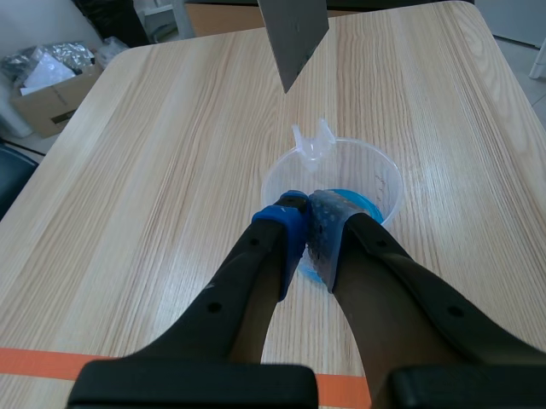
Query: Give me the range from the camera to pixel (121, 244). Answer in cm. No need to be exact. Return JSON.
Result: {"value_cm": 34}
Query: how far is it pixel (121, 244) to pixel (72, 164)
Answer in cm. No need to be exact. Return JSON.
Result: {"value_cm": 18}
Query: What depth does the camera see pixel (334, 183) at in cm? No need to be exact. Return JSON.
Result: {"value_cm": 27}
Query: Pixel (1, 177) — depth in cm? No need to be exact. Return JSON.
Result: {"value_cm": 42}
